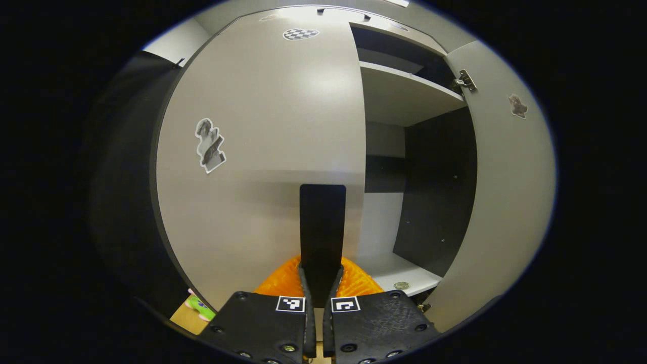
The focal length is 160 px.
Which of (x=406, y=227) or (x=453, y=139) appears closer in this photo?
(x=453, y=139)

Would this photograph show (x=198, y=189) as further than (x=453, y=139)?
No

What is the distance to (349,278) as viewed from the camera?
9.7 cm

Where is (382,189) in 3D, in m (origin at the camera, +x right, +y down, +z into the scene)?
(0.186, 0.018, 0.464)

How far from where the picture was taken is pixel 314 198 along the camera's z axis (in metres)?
0.12

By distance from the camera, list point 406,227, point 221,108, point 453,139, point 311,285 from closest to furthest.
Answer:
point 311,285 < point 221,108 < point 453,139 < point 406,227

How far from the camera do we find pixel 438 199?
0.29 meters

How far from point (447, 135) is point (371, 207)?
0.32 m

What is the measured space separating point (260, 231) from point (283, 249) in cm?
3.3

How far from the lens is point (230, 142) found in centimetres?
13.7

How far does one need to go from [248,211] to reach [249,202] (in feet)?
0.04

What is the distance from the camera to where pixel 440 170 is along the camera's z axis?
293 mm

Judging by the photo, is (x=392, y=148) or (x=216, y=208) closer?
(x=216, y=208)

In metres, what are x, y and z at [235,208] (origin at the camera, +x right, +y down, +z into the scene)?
(-0.086, 0.027, 0.145)

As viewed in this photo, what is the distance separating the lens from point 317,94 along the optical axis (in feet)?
0.46

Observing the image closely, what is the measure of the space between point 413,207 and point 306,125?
0.40 meters

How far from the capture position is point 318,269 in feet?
0.38

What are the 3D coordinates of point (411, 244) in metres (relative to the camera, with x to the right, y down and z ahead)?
(0.263, 0.196, 0.386)

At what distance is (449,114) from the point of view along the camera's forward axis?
23.3cm

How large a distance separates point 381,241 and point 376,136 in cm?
38.2

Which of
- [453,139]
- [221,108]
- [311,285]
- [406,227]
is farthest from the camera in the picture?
[406,227]

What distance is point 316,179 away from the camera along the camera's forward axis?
15.0 cm

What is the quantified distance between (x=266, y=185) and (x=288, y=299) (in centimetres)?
11.2
